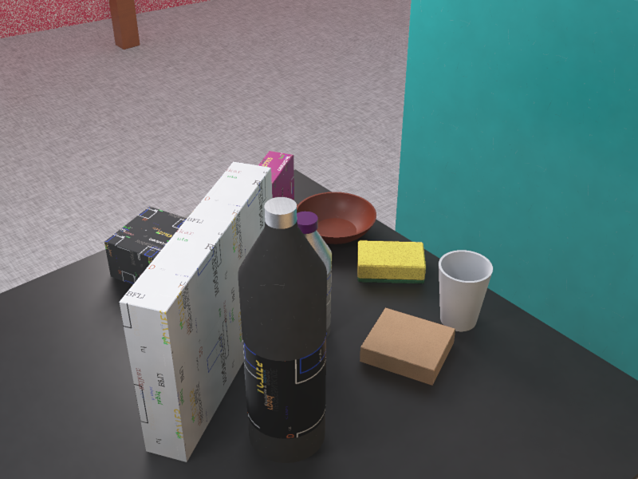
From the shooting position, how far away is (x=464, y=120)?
56.99 inches

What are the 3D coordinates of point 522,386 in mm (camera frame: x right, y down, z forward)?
(250, 181, 991)

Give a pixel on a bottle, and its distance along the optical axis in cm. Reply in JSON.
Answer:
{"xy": [284, 338], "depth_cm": 78.8}

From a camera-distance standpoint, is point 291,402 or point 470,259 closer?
point 291,402

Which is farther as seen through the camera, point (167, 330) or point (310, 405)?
point (310, 405)

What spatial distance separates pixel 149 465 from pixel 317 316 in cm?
27.3

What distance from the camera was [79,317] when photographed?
1.09 m

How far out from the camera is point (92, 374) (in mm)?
1006

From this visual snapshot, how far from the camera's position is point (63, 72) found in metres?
3.71

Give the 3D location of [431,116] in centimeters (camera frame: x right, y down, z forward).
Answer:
(21.0, -22.9, 151.1)

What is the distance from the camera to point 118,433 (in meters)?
0.93

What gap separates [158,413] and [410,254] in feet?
1.50

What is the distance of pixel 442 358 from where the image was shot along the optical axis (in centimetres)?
100.5

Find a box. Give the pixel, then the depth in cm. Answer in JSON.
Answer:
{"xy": [194, 313], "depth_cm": 83.7}

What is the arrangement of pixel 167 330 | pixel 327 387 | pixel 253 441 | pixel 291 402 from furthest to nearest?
1. pixel 327 387
2. pixel 253 441
3. pixel 291 402
4. pixel 167 330

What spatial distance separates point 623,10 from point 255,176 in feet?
1.91

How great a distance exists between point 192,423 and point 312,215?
0.28 metres

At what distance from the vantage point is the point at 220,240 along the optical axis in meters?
0.87

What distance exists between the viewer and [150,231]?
1151mm
